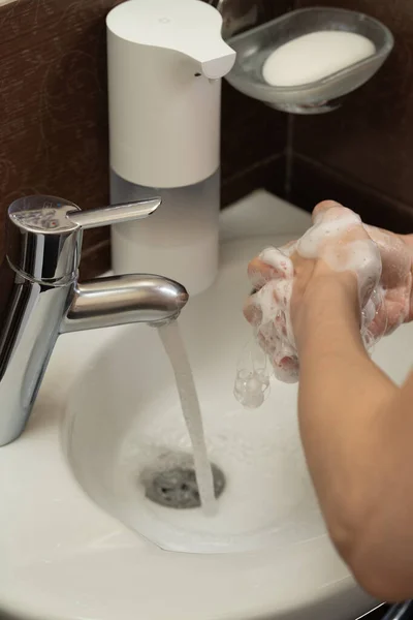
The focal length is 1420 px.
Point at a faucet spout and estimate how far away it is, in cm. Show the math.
Position in the image: (124, 302)
Edge pixels: (67, 310), (187, 292)
Apparent size = √((187 − 67)² + (310 − 292)²) = 121 px
Physical size ≈ 7.7 cm
Depth = focal length × physical size / apparent size = 1420 × 7.7 / 121 = 90.4 cm
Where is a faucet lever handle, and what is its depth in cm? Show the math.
Position in the image: (58, 233)
Edge pixels: (6, 251), (159, 199)
Apparent size = √((159 − 6)² + (251 − 199)²) = 162 px
Physical size ≈ 9.7 cm
Depth = focal length × physical size / apparent size = 1420 × 9.7 / 162 = 85.0 cm
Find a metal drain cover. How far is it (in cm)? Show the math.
Position in the image: (179, 487)
Edge pixels: (145, 489), (224, 483)
Apparent size = √((224 − 145)² + (489 − 483)²) = 79 px
Physical size ≈ 5.8 cm
Depth = focal length × physical size / apparent size = 1420 × 5.8 / 79 = 104.3 cm
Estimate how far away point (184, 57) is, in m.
0.93
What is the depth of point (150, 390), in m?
1.09
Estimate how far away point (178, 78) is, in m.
0.95
